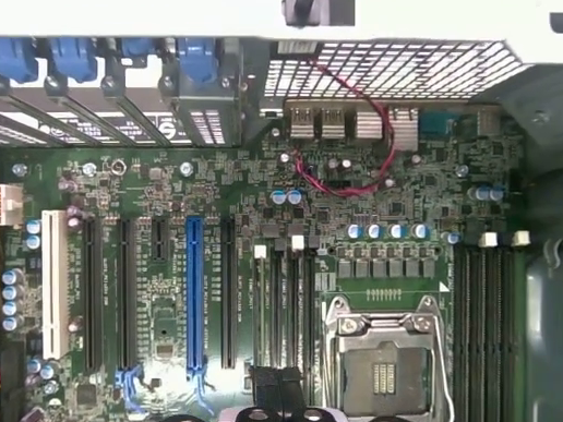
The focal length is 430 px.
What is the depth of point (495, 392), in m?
0.272
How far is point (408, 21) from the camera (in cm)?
11.7
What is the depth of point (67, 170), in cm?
26.5
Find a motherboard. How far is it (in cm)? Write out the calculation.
Pixel: (175, 269)
Edges: (9, 301), (515, 281)
Size in the image = sqrt((515 - 9)^2 + (301 - 281)^2) = 506 px
Real size ≈ 31.6 cm
Depth = focal length * real size / size in the image = 430 * 31.6 / 506 = 26.9 cm
